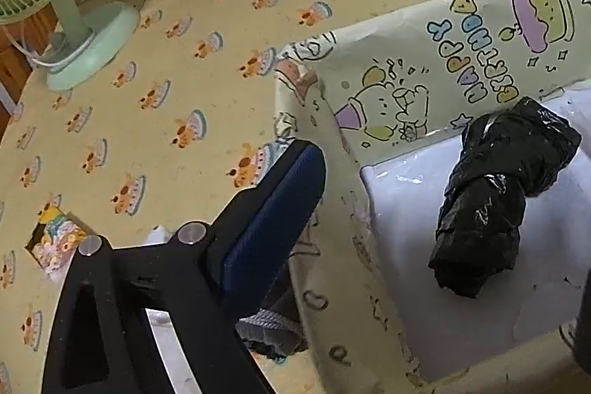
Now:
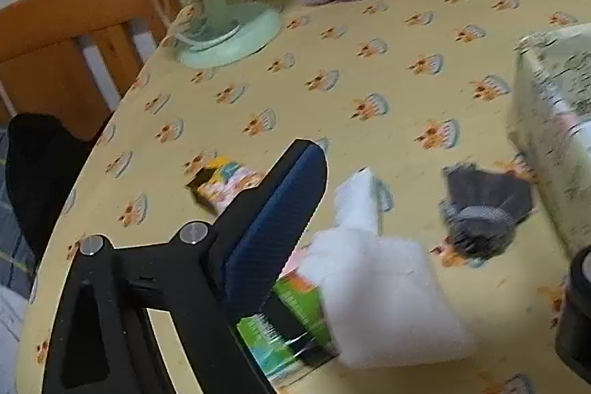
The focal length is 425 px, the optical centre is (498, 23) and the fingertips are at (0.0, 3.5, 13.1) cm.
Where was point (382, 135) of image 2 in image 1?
[194, 169]
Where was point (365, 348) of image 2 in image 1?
out of view
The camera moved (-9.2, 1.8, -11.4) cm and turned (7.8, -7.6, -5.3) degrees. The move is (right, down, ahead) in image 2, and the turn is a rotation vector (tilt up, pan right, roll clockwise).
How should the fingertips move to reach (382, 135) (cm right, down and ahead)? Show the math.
Match in image 1: (194, 169)
Lens distortion: too large to triangulate
Estimated depth: about 35.7 cm
Right of the camera: about -10.3 cm
Down from the camera: about 9.9 cm
Offset = (right, down, depth) - fingertips = (-10.3, 9.9, 35.7) - (0.0, 3.5, 13.1) = (-10.3, 6.4, 22.6) cm
Between the fingers? no
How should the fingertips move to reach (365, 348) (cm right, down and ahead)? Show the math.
Match in image 1: out of view, so can't triangulate
Estimated depth: about 14.9 cm
Right of the camera: about -6.3 cm
Down from the camera: about 15.3 cm
Offset = (right, down, depth) - fingertips = (-6.3, 15.3, 14.9) - (0.0, 3.5, 13.1) = (-6.3, 11.8, 1.8) cm
Between the fingers? no
